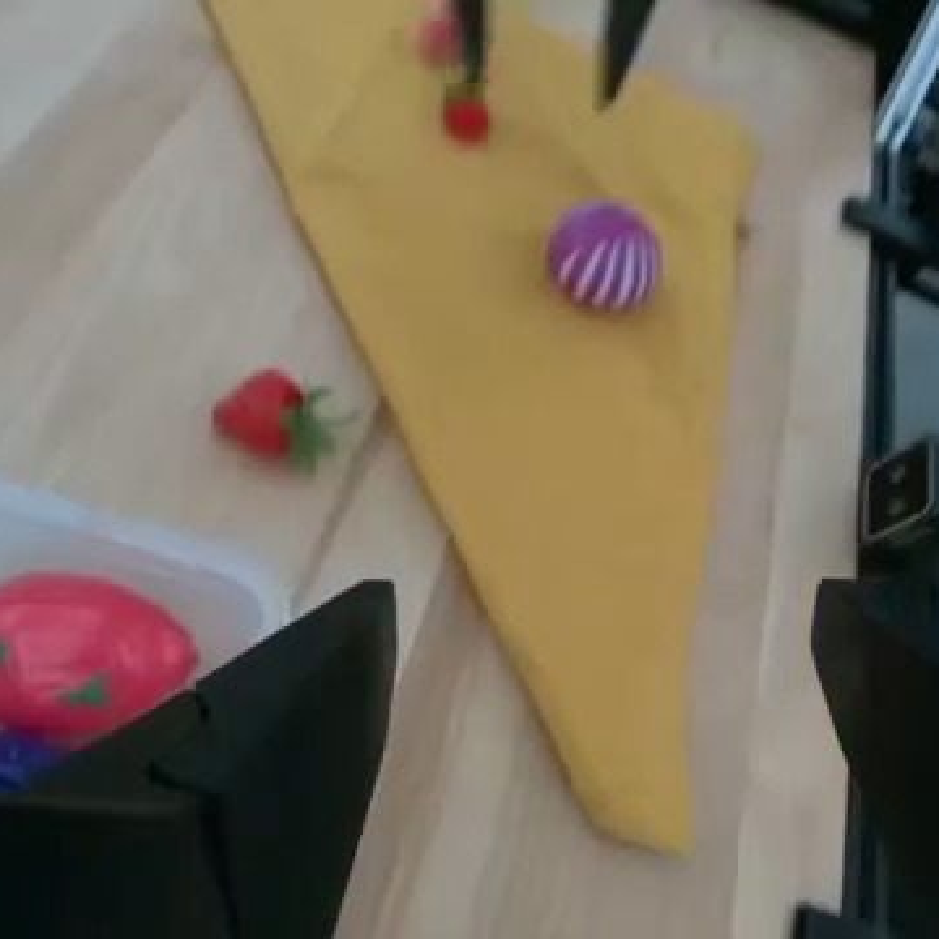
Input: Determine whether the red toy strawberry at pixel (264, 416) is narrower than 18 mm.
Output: no
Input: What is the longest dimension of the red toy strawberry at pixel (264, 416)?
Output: Somewhere around 1.7 in.
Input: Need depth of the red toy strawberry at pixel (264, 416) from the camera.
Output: About 12.3 in.
